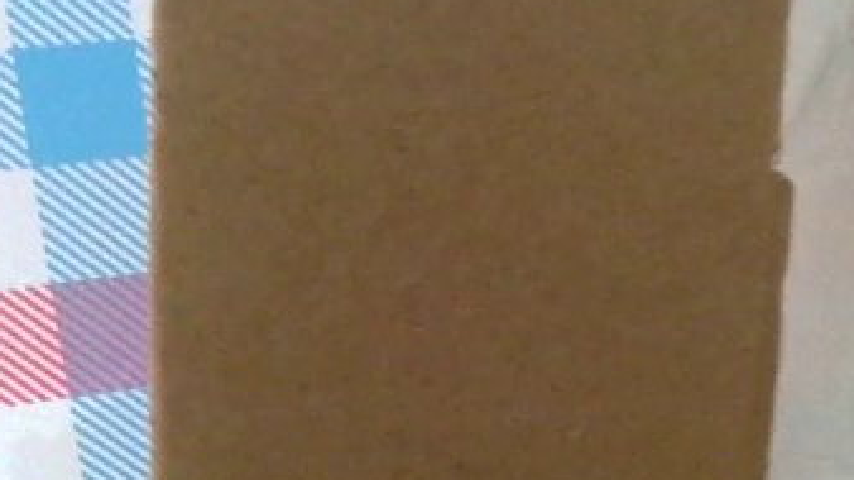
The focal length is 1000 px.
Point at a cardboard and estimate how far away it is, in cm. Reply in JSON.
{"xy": [471, 236], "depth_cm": 6.7}
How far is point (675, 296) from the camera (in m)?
0.068
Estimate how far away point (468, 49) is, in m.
0.065
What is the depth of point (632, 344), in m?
0.069
